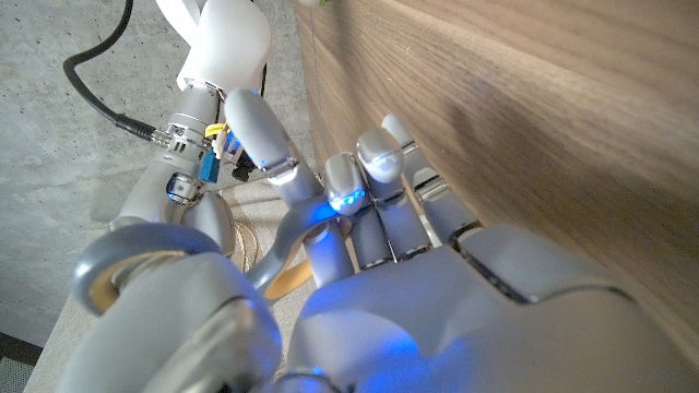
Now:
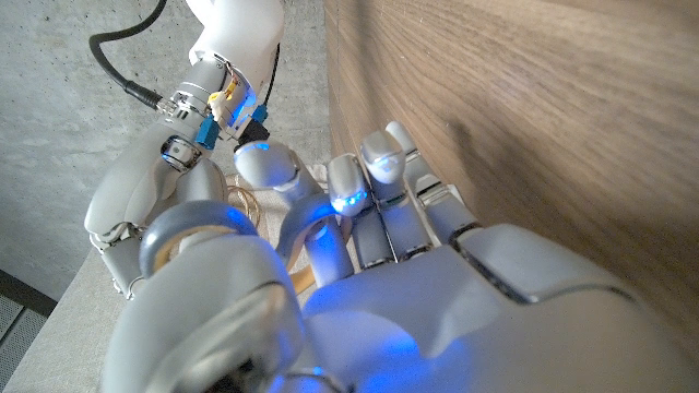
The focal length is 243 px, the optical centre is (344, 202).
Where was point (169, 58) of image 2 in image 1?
[137, 79]
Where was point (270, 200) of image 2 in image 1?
[258, 212]
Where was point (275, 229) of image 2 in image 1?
[267, 240]
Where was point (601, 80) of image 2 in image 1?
[593, 131]
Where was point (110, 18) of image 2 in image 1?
[66, 41]
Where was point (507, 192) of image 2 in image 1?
[509, 217]
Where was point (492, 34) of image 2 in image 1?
[483, 73]
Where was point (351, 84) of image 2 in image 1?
[333, 94]
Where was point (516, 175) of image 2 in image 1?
[516, 203]
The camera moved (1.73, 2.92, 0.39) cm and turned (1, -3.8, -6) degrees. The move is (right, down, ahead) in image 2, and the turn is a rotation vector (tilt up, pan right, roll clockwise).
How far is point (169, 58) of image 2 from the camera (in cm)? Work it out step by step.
Match in image 1: (137, 79)
Lens distortion: small, but non-square pixels can throw off triangulation
Depth by eye ≈ 70.9 cm
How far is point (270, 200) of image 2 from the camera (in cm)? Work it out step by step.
Match in image 1: (258, 212)
Lens distortion: small
With the camera's turn undone = (258, 212) rotated by (-1, 3.8, 6) degrees = (275, 208)
Parallax in y = 208 - 200 = 8 px, too small to triangulate
Depth by eye ≈ 92.6 cm
